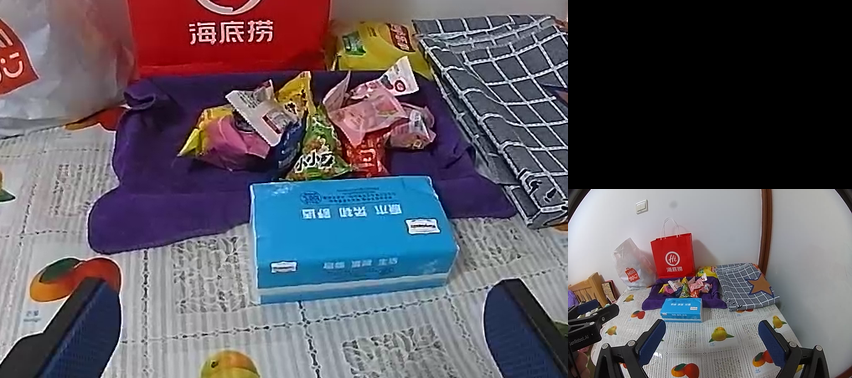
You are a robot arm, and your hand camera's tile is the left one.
> What width must the gripper clear to close on the blue tissue pack near (352, 247)?
(A) 9.3 centimetres
(B) 4.6 centimetres
(C) 6.5 centimetres
(A) 9.3 centimetres
> Of the two, the blue tissue pack near (352, 247) and the purple towel near (145, 192), which one is farther back?
(A) the blue tissue pack
(B) the purple towel
(B) the purple towel
> Looking at this picture, how long is the blue tissue pack near (352, 247)?
(A) 31.1 centimetres
(B) 3.6 centimetres
(C) 15.2 centimetres
(D) 7.4 centimetres
(C) 15.2 centimetres
